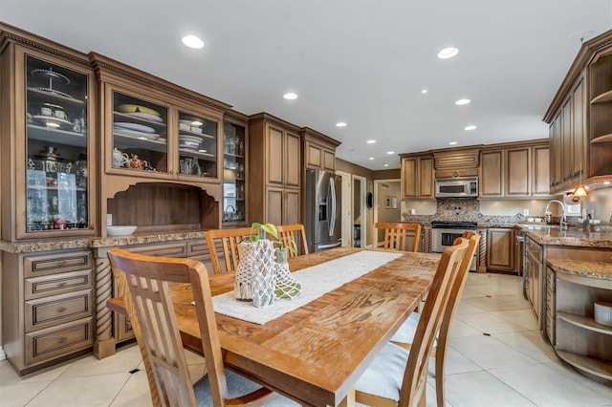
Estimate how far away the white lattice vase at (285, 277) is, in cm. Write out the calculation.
Edges: (287, 248), (287, 299)
Real size: about 21.6 cm
Size in pixels = 299 - 248 = 51 px
Focal length: about 290 px
Distance from the camera = focal length * real size / size in pixels = 290 * 21.6 / 51 = 122.8 cm
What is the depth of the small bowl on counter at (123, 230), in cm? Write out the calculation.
Edges: (106, 230), (136, 230)
Real size: about 25.0 cm
Size in pixels = 136 - 106 = 30 px
Distance from the camera = focal length * real size / size in pixels = 290 * 25.0 / 30 = 241.7 cm
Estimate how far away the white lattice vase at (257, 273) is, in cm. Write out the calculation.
Edges: (259, 239), (259, 308)
Real size: about 26.5 cm
Size in pixels = 308 - 239 = 69 px
Distance from the camera = focal length * real size / size in pixels = 290 * 26.5 / 69 = 111.4 cm
